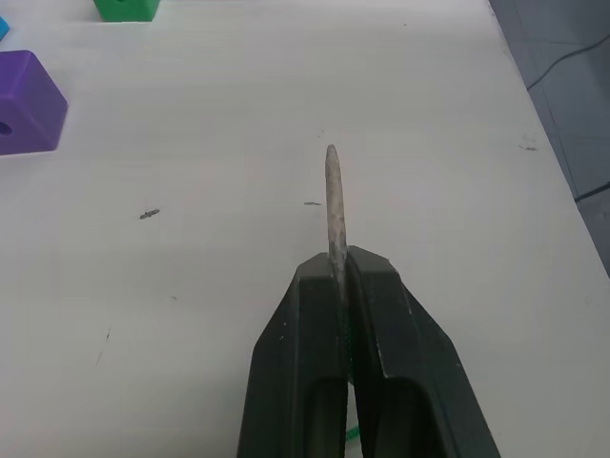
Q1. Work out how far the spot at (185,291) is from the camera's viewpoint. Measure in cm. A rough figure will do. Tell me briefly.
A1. Maybe 12 centimetres.

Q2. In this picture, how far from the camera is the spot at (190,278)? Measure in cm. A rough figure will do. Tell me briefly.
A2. Roughly 13 centimetres from the viewpoint.

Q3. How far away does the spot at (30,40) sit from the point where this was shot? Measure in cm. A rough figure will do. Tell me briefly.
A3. Roughly 20 centimetres from the viewpoint.

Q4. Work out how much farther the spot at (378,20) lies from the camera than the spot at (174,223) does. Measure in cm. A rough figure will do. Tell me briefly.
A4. The spot at (378,20) is farther by 7 centimetres.

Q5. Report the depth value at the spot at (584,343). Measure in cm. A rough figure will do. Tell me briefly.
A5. I'd say 12 centimetres.

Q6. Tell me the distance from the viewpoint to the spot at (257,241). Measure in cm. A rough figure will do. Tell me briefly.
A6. About 13 centimetres from the camera.

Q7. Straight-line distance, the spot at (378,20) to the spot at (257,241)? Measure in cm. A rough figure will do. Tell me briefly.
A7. They're about 15 centimetres apart.

